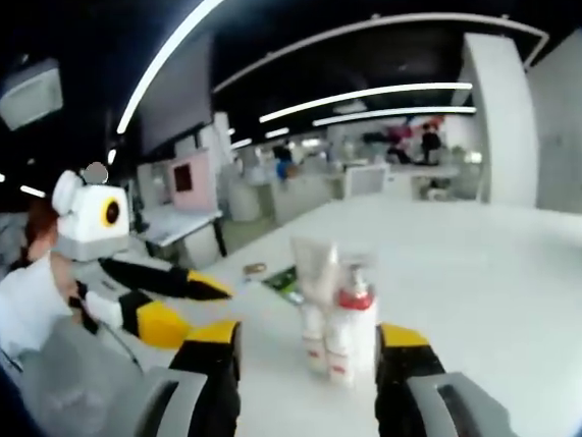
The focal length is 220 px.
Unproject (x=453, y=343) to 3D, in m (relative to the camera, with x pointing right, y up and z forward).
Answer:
(0.236, -0.185, 0.213)

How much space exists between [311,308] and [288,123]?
454.6cm

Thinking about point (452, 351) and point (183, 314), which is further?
point (183, 314)

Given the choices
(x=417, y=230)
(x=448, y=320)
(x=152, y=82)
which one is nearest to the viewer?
(x=448, y=320)

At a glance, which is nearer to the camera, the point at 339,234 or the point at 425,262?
the point at 425,262

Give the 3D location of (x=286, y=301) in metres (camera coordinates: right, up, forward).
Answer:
(-0.010, -0.169, 0.422)

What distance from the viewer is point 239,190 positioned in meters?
3.75

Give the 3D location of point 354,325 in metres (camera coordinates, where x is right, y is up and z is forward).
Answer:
(0.066, -0.114, 0.204)

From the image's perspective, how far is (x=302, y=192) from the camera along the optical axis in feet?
9.70

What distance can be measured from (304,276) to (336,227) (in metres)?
0.59

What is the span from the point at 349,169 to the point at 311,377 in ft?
5.46

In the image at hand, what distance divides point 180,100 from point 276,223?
2920 mm

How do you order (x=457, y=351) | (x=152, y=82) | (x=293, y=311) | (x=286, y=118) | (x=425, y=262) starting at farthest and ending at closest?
(x=286, y=118) > (x=152, y=82) > (x=425, y=262) > (x=293, y=311) > (x=457, y=351)

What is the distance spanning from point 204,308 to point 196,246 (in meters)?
1.62

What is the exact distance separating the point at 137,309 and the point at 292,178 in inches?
115.36

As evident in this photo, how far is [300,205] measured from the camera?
3.03 meters

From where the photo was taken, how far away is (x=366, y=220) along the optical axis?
2.693ft

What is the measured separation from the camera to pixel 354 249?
603 mm

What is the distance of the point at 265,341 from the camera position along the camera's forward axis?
31.8 centimetres

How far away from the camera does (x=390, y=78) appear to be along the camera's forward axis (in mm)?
3069

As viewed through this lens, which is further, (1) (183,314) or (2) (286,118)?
(2) (286,118)

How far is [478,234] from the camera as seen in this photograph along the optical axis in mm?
498

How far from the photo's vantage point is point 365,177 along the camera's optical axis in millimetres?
1804
